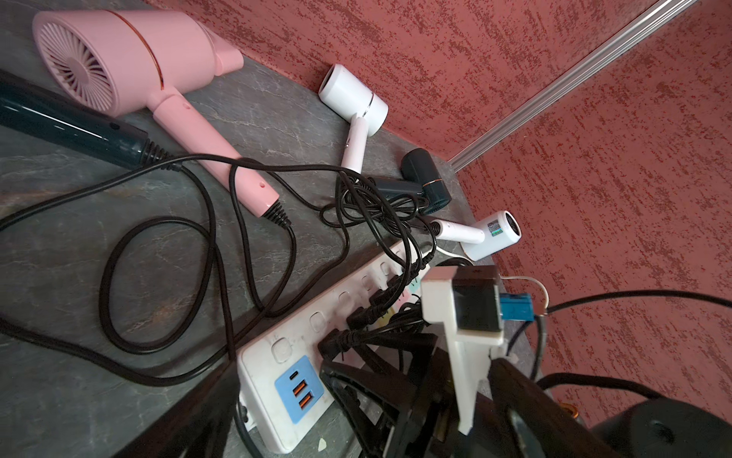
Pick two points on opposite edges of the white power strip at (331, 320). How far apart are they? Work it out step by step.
Physical span ≈ 22.1 cm
Edge pixels: (245, 424), (386, 255)
Span in pixels = √((386 − 245)² + (424 − 255)²) = 220 px
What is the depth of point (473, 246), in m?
0.577
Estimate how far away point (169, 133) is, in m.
0.232
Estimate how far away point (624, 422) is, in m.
0.117
